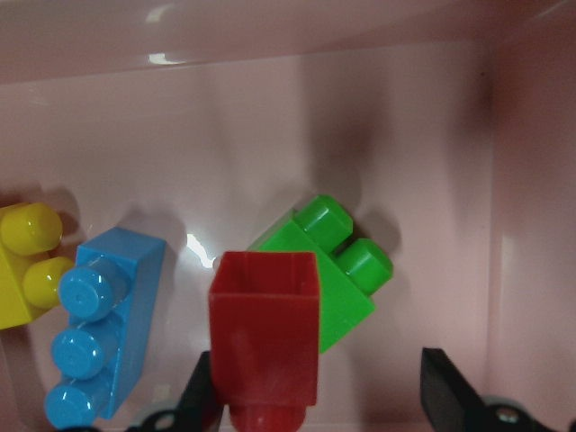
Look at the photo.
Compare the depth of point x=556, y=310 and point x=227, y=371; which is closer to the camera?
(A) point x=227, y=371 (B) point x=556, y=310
A

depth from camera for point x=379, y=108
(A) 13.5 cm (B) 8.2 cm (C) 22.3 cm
C

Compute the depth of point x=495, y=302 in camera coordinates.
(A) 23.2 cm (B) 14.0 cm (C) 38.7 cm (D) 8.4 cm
A

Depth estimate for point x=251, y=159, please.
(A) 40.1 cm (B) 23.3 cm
B

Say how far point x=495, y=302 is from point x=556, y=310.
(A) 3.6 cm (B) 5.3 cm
B

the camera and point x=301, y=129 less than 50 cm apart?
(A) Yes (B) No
A

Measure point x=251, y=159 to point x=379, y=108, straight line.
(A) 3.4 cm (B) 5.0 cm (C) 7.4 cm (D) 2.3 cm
C

